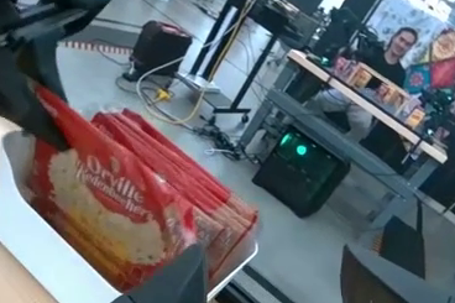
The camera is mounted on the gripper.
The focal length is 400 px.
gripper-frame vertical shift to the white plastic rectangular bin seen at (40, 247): Down: 8.6 cm.
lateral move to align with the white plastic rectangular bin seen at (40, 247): Left: 15.8 cm.
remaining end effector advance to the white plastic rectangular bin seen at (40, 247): 16.7 cm.
